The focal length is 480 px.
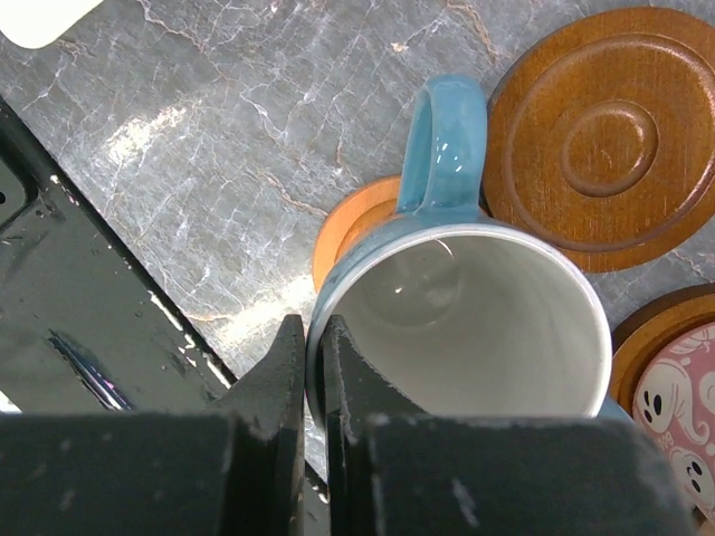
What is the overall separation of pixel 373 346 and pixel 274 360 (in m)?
0.098

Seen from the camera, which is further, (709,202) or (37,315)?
(37,315)

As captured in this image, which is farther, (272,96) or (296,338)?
(272,96)

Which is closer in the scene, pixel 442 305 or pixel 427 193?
pixel 427 193

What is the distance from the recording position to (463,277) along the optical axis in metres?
0.192

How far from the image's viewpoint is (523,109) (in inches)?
8.14

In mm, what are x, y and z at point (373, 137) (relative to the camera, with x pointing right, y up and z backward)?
(7, 59, -219)

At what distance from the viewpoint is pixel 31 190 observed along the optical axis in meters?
0.220

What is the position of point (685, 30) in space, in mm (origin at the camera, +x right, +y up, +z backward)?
(127, 92, -196)

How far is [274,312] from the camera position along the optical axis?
0.248 m

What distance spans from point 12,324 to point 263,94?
18.3 centimetres

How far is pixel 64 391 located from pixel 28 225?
96 mm

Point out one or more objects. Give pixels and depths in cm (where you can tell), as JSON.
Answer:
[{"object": "light-blue cup", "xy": [476, 313], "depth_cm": 18.5}, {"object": "orange coaster", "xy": [353, 223]}, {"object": "brown coaster", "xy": [644, 335], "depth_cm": 24.2}]

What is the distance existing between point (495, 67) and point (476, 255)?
0.291 feet

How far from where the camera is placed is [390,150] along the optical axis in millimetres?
221

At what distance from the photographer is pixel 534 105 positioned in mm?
206

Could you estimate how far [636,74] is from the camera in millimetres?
203

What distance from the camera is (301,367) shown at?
0.100 m
